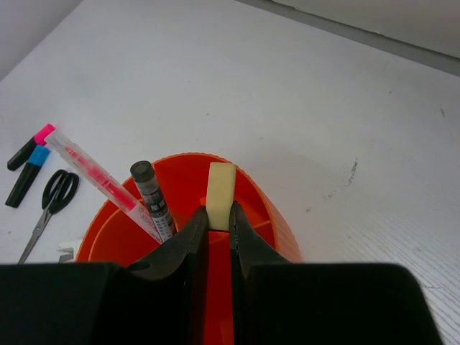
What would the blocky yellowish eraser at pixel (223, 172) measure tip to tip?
approximately 1.2 inches
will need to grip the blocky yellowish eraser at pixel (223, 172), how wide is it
approximately 0.5 inches
